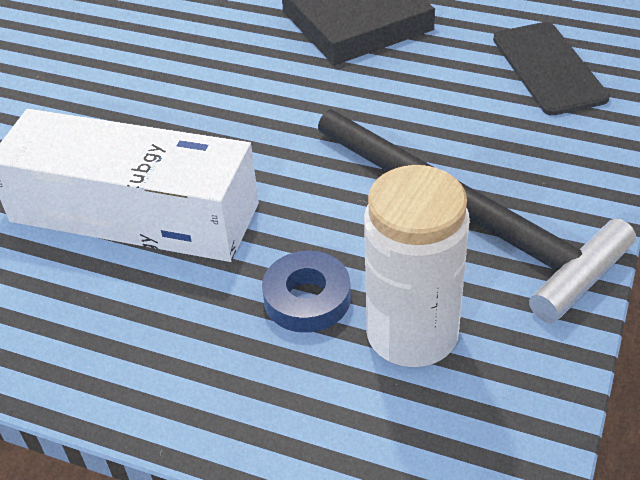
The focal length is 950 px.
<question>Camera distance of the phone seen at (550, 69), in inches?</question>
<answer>37.3 inches</answer>
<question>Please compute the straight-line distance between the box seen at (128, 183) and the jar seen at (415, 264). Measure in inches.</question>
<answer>10.5 inches</answer>
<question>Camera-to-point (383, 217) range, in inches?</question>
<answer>24.2 inches</answer>
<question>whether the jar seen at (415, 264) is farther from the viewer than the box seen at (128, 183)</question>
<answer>no</answer>
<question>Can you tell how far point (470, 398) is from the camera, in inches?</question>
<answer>27.2 inches</answer>
